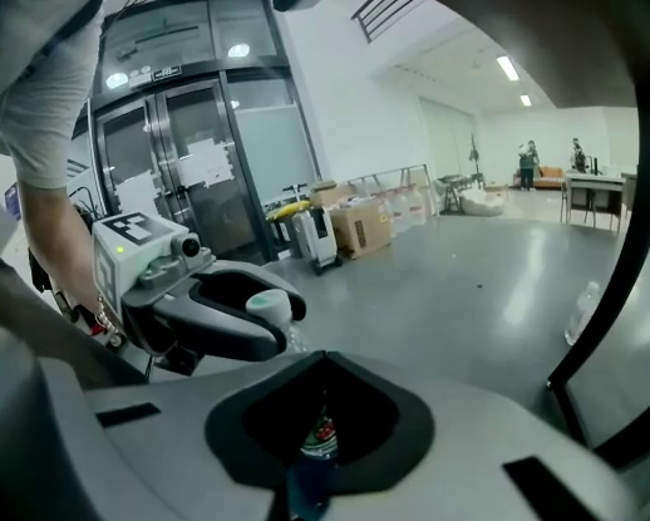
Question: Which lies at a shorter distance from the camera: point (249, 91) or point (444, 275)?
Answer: point (444, 275)

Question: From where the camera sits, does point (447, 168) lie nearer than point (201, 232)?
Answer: nope

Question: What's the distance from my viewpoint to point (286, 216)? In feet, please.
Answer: 7.0

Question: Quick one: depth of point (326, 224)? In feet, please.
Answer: 5.0

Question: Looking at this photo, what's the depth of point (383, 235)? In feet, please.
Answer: 6.1

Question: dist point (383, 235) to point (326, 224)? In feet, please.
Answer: 2.2

